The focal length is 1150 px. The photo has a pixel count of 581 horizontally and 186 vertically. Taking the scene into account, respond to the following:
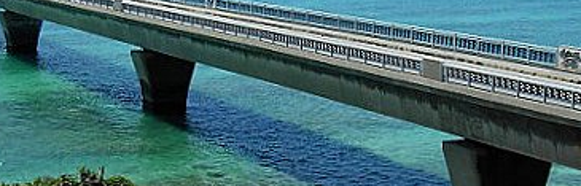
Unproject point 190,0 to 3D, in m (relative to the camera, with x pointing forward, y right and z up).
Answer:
(62.26, -5.45, 5.03)

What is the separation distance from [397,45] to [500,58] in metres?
4.34

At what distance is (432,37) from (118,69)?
25.5 meters

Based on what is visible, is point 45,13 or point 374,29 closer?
point 374,29

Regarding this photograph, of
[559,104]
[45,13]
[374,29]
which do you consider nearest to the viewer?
[559,104]

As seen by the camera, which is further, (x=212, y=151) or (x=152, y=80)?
(x=152, y=80)

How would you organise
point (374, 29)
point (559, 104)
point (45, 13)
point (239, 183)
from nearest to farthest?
point (559, 104) < point (239, 183) < point (374, 29) < point (45, 13)

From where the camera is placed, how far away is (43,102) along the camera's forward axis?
52.0 metres

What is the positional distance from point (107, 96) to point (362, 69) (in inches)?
874

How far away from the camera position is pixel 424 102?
1272 inches

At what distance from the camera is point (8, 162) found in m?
39.3

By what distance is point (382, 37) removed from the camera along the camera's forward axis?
43804mm

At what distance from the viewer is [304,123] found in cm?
4653

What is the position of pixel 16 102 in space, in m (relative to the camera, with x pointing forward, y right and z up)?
(51.79, -12.52, -0.45)

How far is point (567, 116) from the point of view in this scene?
1063 inches

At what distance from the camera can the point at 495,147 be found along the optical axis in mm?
30010

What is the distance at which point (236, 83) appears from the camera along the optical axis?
57257 mm

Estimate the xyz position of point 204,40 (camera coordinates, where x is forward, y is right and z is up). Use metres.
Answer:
(44.28, -3.32, 2.03)

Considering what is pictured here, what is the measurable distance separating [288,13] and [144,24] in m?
6.63

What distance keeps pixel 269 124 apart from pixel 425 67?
15.1m

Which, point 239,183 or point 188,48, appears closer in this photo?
point 239,183

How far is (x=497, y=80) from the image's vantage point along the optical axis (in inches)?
1180

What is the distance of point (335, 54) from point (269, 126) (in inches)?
385
